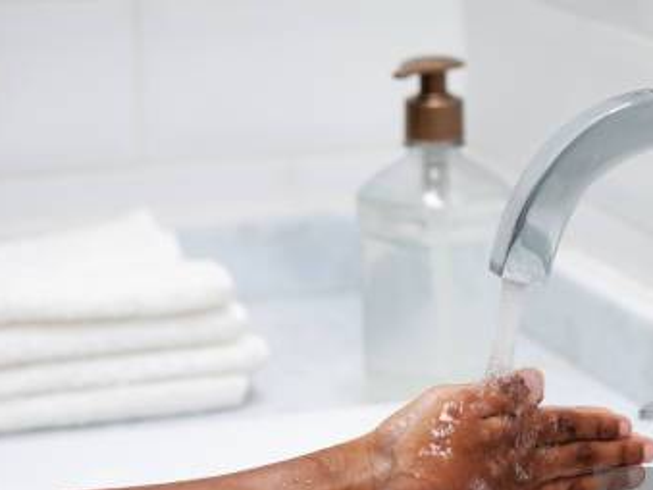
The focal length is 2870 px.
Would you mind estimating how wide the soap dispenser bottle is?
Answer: Around 7 cm
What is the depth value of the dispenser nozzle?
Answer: Around 153 cm
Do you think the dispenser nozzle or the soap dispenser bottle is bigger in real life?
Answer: The soap dispenser bottle
